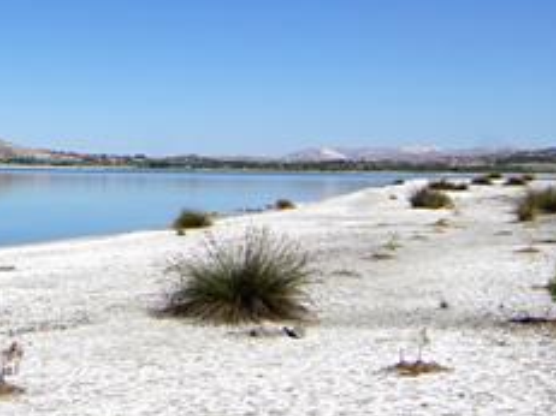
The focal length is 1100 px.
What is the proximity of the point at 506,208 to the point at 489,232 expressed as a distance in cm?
1285

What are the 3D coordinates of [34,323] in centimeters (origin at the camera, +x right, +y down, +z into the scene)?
(-294, 142, 1323)

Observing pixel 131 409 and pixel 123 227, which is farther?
pixel 123 227

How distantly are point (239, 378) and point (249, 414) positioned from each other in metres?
1.39

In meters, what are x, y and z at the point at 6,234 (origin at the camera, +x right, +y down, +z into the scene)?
(-9.30, 0.98, 37.15)

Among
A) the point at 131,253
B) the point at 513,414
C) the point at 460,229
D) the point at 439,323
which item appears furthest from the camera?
the point at 460,229

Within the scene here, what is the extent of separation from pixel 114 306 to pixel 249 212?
2946 cm

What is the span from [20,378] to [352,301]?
6.12 meters

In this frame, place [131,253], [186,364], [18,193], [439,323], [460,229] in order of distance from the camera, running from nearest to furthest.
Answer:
[186,364] → [439,323] → [131,253] → [460,229] → [18,193]

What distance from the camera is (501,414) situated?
27.5 ft

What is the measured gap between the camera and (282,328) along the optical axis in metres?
12.4

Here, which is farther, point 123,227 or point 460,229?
point 123,227

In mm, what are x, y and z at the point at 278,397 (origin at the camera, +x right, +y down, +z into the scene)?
(-38, 1471, 8924)

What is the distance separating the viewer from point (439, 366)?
395 inches

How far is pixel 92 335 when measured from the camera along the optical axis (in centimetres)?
1222

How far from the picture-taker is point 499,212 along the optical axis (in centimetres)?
3783

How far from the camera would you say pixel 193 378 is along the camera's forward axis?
974 centimetres

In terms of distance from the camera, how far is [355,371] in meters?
9.97

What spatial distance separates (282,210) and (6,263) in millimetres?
22915

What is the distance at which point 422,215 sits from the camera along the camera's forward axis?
36.5m

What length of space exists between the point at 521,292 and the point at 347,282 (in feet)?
8.32

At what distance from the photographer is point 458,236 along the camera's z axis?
2672cm

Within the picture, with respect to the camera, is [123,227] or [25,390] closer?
[25,390]
